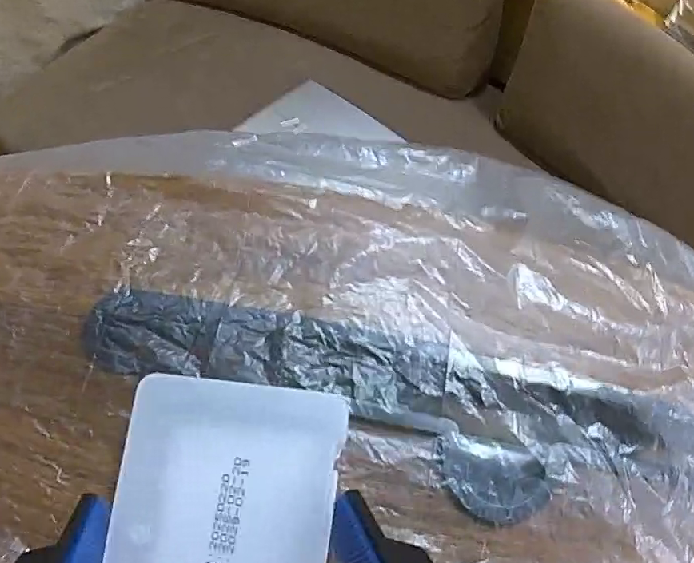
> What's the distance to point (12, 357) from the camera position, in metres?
0.136 m.
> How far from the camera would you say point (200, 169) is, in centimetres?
18.1 cm.
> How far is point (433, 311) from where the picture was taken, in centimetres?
15.4 cm.
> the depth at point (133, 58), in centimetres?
96.5 cm.
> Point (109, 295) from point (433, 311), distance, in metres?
0.105 m.
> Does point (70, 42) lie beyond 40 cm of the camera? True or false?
True.
